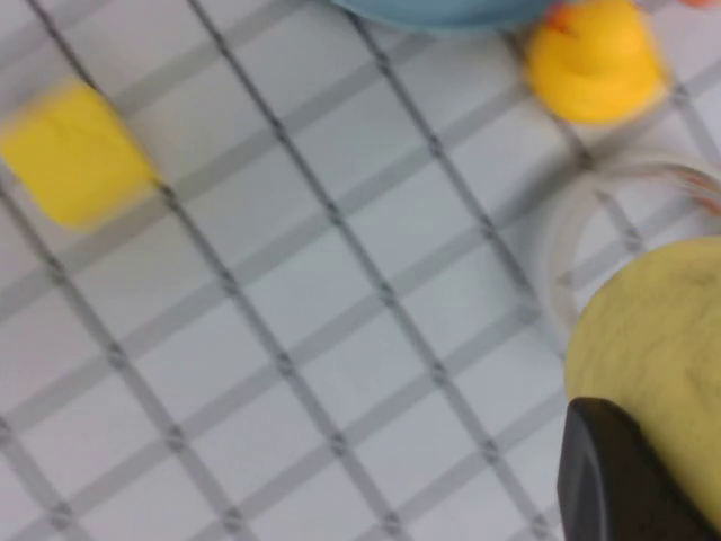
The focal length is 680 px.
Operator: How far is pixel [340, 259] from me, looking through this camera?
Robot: 27.7 cm
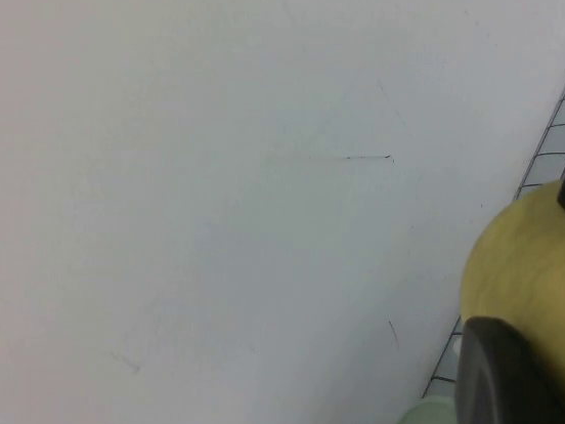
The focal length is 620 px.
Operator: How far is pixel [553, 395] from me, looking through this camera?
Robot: 8.6 cm
